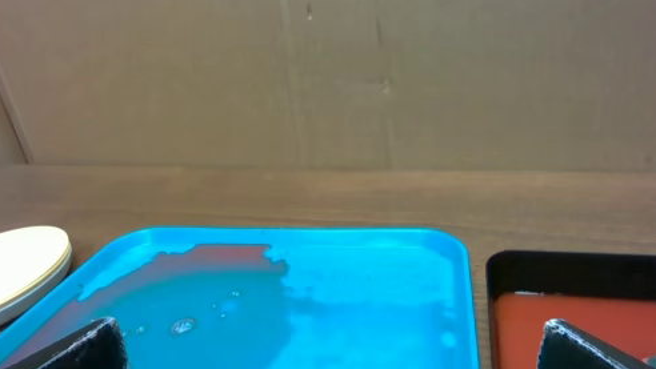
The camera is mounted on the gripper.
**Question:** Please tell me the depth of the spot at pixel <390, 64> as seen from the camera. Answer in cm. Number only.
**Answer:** 59.5

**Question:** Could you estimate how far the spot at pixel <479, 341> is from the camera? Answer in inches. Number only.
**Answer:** 12.7

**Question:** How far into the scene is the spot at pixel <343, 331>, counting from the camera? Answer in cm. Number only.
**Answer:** 35.5

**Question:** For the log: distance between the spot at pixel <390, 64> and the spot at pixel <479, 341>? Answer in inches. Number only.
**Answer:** 15.5

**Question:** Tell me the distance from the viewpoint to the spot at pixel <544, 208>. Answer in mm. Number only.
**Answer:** 494

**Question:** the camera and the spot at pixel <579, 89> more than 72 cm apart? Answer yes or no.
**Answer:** no

